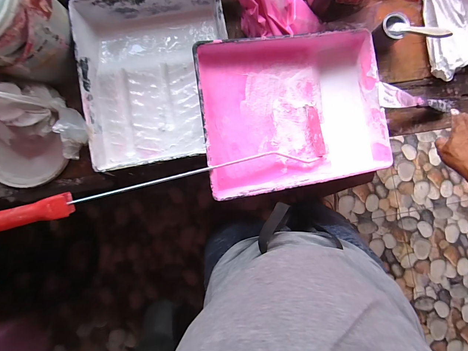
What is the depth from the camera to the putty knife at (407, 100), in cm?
54.5
